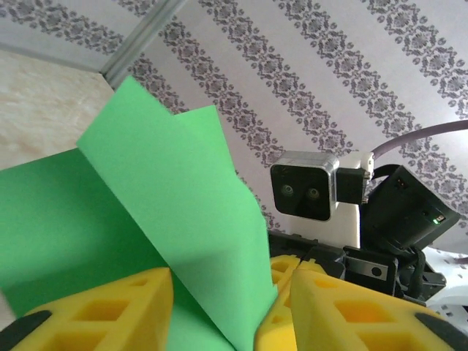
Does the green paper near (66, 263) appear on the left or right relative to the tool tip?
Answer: Left
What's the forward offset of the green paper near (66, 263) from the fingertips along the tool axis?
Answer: Approx. 0.7 cm
